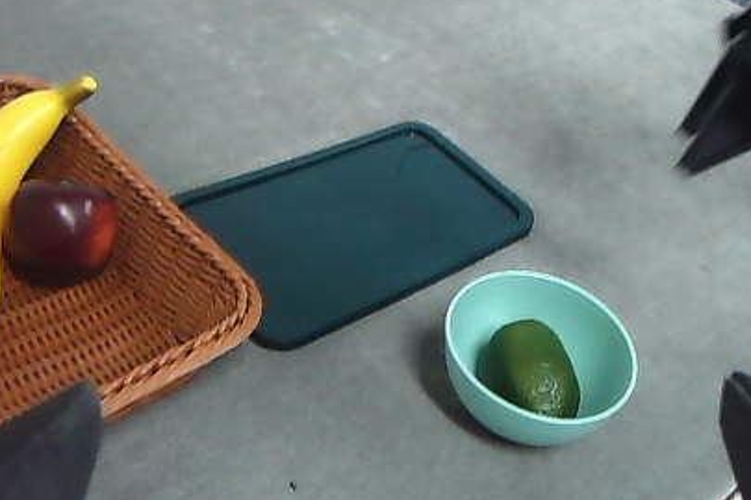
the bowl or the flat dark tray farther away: flat dark tray
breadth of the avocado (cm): 6.3
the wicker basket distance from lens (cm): 52.7
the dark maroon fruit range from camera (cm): 50.0
